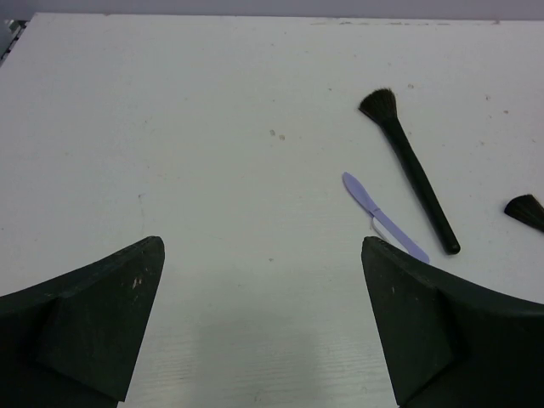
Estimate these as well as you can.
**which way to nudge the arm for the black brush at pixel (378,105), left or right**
right

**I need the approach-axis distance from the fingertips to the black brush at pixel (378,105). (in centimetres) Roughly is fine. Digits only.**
22

